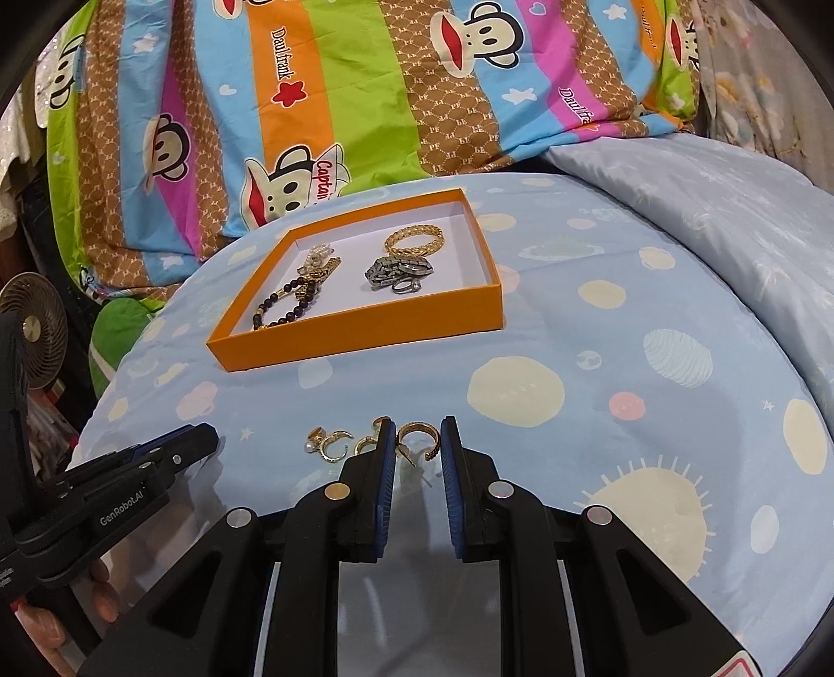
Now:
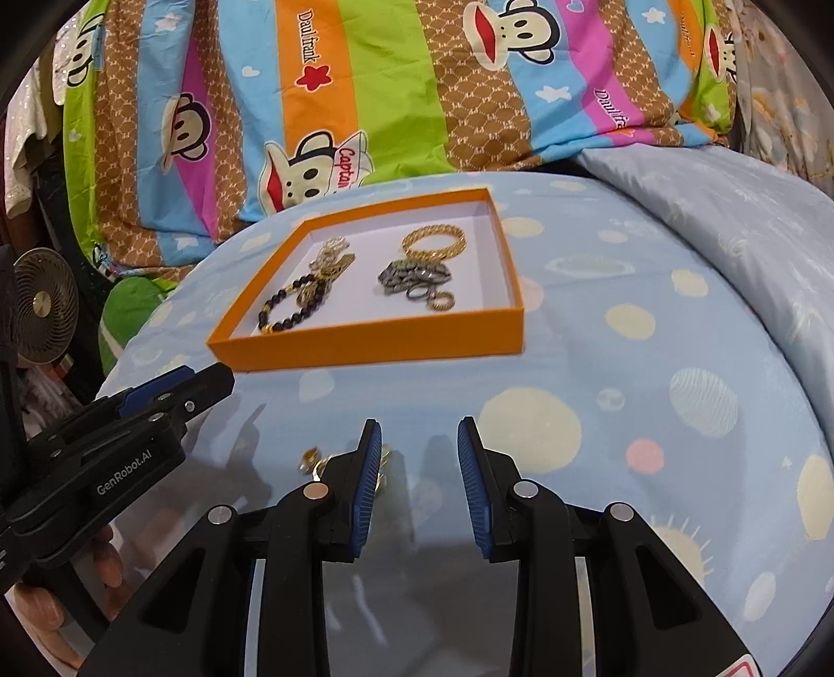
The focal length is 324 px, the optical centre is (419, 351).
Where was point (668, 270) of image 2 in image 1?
[636, 248]
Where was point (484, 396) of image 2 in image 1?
[472, 366]
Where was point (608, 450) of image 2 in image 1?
[592, 402]
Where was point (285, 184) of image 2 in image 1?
[267, 198]
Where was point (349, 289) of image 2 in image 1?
[338, 287]
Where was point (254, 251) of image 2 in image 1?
[241, 263]
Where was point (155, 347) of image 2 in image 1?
[150, 360]
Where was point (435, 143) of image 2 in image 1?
[409, 151]
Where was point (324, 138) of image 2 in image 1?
[302, 152]
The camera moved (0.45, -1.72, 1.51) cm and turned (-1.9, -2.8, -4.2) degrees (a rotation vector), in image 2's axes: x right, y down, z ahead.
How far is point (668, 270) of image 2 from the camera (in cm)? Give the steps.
In image 1: (636, 248)
Lens distortion: too large to triangulate
Estimated depth ≈ 19.9 cm
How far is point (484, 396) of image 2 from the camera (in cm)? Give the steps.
In image 1: (472, 366)
Lens distortion: small
With the camera's turn undone = (472, 366) rotated by (1.9, 2.8, 4.2) degrees = (487, 360)
Shift in y = 360 - 396 = -36 px
Pixels from centre = 360 - 351 = 9 px
Depth = (focal length × move down - pixels from centre × move ahead) / shift = (324 × (-1.72) - 9 × 1.51) / (-36) = (-557.28 - 13.59) / (-36) = -570.87 / (-36) = 15.9 cm
